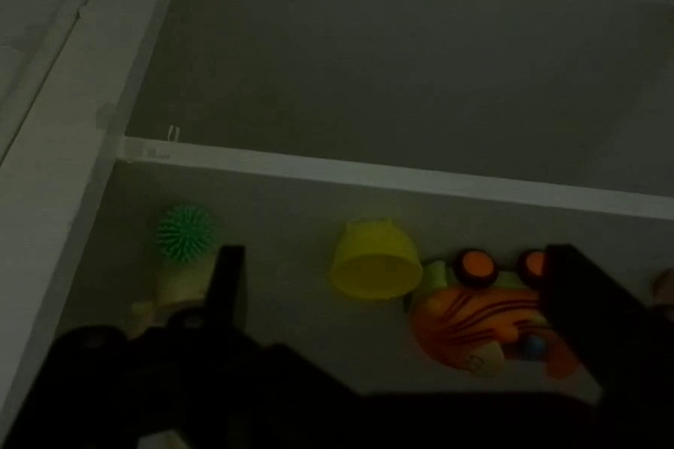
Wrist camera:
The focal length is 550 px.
If I tell a helper to swap the green spiky ball with the orange striped toy car, in which direction would they carry the green spiky ball across the image, left or right?

right

If the column index for the orange striped toy car were accidentally copied from the green spiky ball, would it be too small or too large, with columns numbered left to right?

too small

Cropping in from just one edge, from which edge, bottom or top, would the orange striped toy car survive longer than the green spiky ball?

top

Ranking the objects by how close they appear to the image's bottom edge, closest first, does the green spiky ball rank above the orange striped toy car?

no

